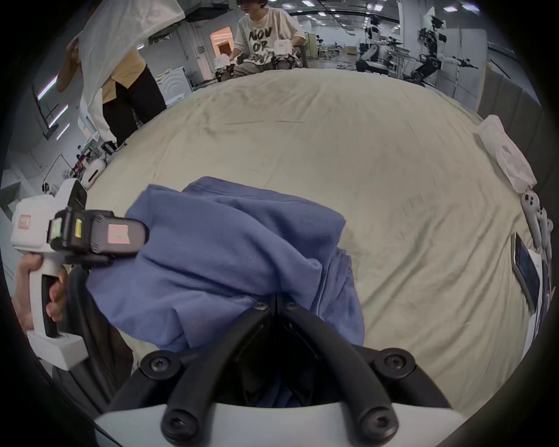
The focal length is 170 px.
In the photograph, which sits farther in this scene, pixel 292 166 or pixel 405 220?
pixel 292 166

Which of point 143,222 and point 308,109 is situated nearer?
point 143,222

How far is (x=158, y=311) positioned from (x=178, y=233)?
6.8cm

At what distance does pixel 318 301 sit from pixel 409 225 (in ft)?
0.341

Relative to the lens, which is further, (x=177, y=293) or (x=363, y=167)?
(x=363, y=167)

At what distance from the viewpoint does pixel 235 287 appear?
10.7 centimetres

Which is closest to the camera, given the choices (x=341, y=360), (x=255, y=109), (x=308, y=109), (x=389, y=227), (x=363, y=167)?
(x=341, y=360)

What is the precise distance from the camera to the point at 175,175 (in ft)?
0.702

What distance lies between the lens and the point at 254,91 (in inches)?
15.85

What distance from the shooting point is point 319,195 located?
150 mm

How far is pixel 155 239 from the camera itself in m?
0.128

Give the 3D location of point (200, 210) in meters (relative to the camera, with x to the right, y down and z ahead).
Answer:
(-0.068, -0.011, 0.130)

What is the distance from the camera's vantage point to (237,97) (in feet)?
1.292

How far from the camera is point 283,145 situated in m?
0.202

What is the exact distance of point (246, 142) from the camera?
222 mm

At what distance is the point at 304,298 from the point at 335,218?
64mm

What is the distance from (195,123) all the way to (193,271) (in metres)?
0.389

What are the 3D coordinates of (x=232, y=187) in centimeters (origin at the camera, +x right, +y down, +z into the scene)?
(-5.0, -3.8, 16.8)

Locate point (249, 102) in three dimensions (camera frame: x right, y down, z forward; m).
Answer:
(-0.076, -0.302, 0.336)

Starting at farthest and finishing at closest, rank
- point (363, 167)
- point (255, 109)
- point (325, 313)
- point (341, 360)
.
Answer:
1. point (255, 109)
2. point (363, 167)
3. point (325, 313)
4. point (341, 360)

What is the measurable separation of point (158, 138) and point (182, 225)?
43.7 cm

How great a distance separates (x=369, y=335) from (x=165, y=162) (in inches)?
14.68

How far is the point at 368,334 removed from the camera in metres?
0.085
